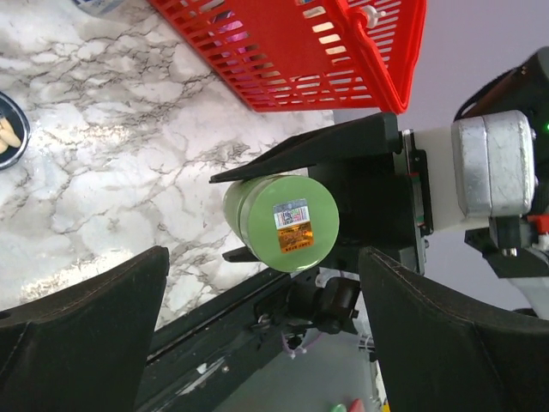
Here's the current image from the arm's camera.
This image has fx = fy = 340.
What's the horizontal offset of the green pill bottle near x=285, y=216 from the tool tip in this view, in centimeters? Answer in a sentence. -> The side-to-side move that centers the gripper on the green pill bottle near x=285, y=216 is 1.1 centimeters right.
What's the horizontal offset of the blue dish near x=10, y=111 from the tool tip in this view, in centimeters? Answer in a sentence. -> The side-to-side move that centers the gripper on the blue dish near x=10, y=111 is 22.5 centimeters left.
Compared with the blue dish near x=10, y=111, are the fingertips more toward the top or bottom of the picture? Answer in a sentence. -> The fingertips are nearer the bottom of the picture than the blue dish near x=10, y=111.
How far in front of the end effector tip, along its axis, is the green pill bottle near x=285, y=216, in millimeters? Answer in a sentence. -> The axial distance from the jaws to the green pill bottle near x=285, y=216 is 23 millimeters.
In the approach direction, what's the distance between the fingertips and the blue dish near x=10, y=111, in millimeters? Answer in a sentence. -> The gripper's remaining advance to be level with the blue dish near x=10, y=111 is 170 millimeters.
